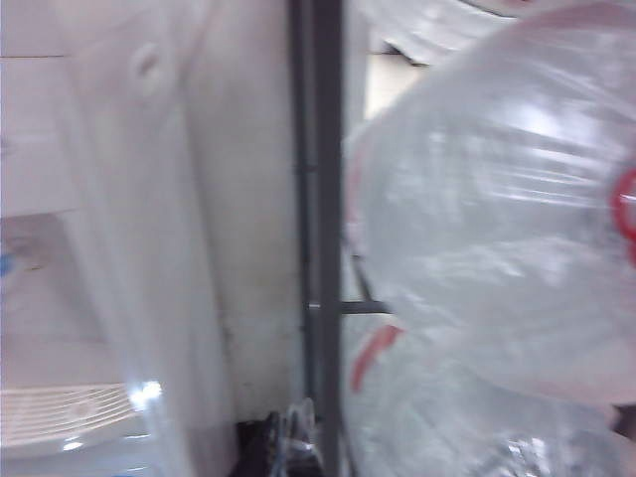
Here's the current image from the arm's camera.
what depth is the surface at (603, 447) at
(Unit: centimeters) approx. 37.3 cm
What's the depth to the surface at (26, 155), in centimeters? approx. 29.8 cm
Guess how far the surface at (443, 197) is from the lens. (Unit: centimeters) approx. 23.9 cm
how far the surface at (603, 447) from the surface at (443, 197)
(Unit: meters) approx. 0.290 m
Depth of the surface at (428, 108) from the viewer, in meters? approx. 0.263 m
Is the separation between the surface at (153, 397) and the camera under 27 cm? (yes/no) no
